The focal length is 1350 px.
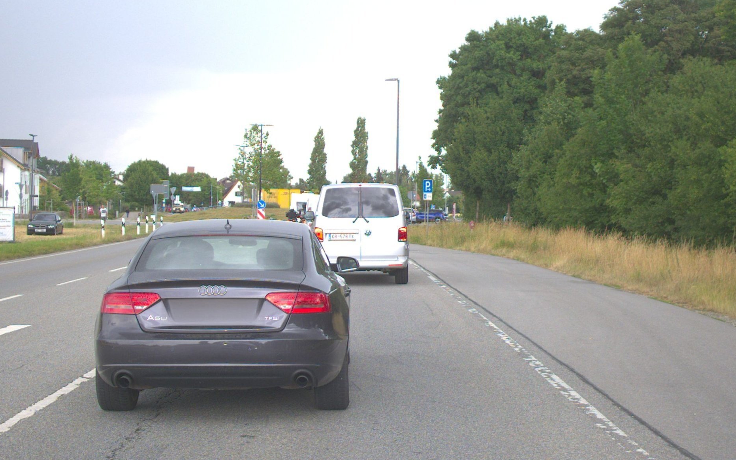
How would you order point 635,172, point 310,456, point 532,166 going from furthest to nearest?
point 532,166, point 635,172, point 310,456

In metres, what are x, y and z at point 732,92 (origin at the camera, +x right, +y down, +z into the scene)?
(10.29, -3.86, 38.15)

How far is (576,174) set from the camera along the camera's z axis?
49767mm

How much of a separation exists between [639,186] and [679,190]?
1315 millimetres

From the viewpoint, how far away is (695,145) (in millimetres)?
38996

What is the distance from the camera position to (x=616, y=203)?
46.7 meters

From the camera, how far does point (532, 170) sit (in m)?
60.1

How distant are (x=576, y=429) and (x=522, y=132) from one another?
197ft

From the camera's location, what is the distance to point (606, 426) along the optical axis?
940cm

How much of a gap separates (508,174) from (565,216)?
16.1 m

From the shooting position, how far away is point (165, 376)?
8807 mm

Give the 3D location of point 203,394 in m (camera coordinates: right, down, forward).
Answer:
(-1.08, 1.07, 8.85)

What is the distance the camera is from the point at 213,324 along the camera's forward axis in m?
8.92

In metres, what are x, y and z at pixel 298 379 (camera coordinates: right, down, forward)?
(-0.45, 0.97, 8.89)

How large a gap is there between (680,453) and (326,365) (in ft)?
7.60

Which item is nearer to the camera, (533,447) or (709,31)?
(533,447)

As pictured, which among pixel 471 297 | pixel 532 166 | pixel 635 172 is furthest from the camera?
pixel 532 166

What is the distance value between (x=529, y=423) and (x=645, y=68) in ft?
131

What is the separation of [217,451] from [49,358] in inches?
222

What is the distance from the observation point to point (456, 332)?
53.4 ft

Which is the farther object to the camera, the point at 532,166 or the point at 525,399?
the point at 532,166

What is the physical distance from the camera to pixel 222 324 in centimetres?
893

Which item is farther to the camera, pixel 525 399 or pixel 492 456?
pixel 525 399
